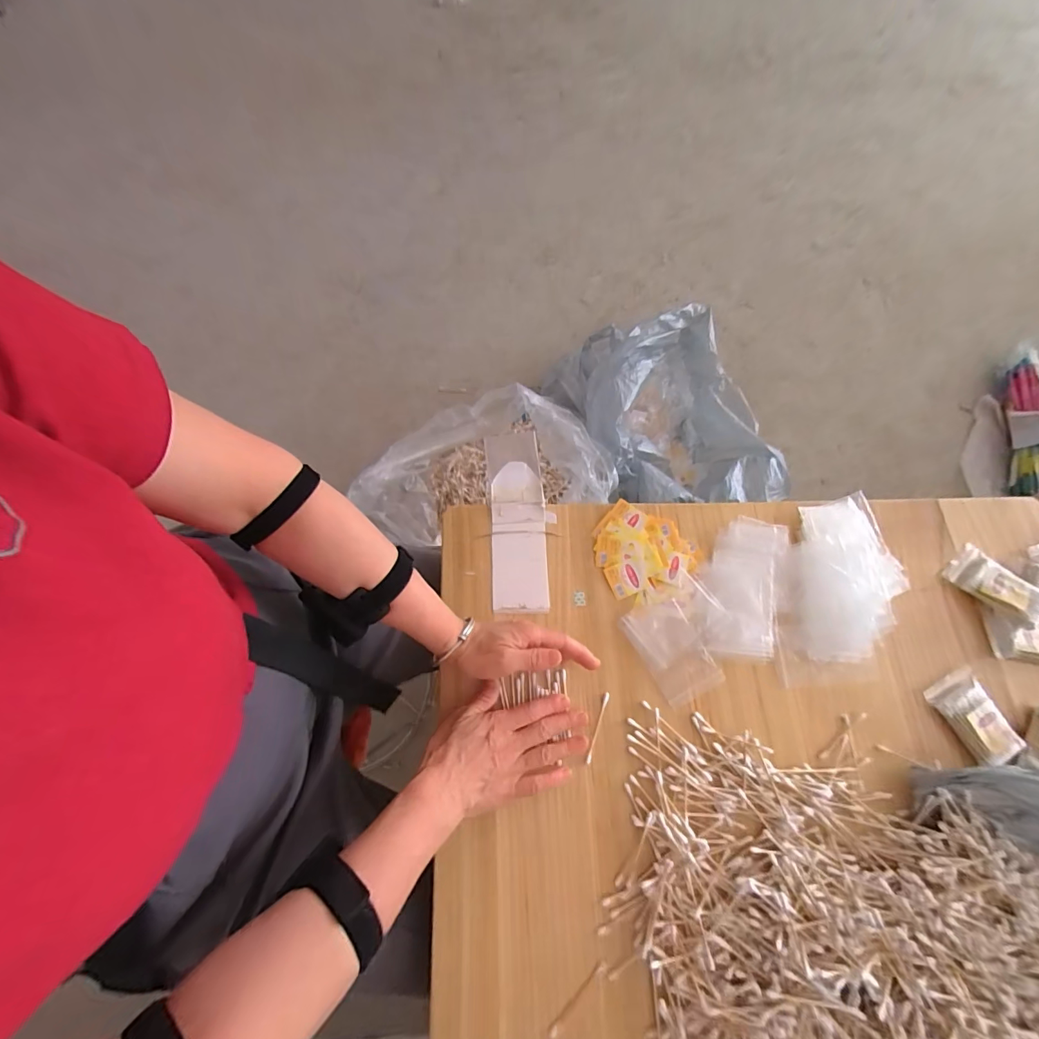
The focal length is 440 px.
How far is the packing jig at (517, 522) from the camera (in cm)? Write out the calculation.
Edges: (513, 430), (521, 614)
True span ≈ 21.4 cm
Span in pixels = √((521 - 513)² + (614 - 430)²) = 184 px
Depth = focal length × true span / span in pixels = 440 × 21.4 / 184 = 51.2 cm
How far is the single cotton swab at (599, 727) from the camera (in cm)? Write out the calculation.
Edges: (607, 691), (587, 765)
True span ≈ 7.7 cm
Span in pixels = √((607 - 587)² + (765 - 691)²) = 77 px
Depth = focal length × true span / span in pixels = 440 × 7.7 / 77 = 44.0 cm
